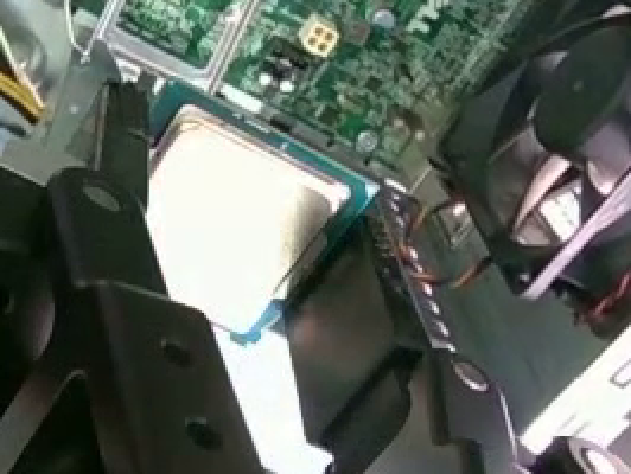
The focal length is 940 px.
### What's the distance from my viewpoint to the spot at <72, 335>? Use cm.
9.1 cm

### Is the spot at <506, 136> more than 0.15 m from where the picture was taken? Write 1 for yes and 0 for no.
1

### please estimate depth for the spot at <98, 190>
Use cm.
11.4 cm

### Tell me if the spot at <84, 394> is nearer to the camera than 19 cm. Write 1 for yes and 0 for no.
1

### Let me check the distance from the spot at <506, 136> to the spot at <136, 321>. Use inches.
9.0 in

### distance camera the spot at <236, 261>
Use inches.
6.3 in

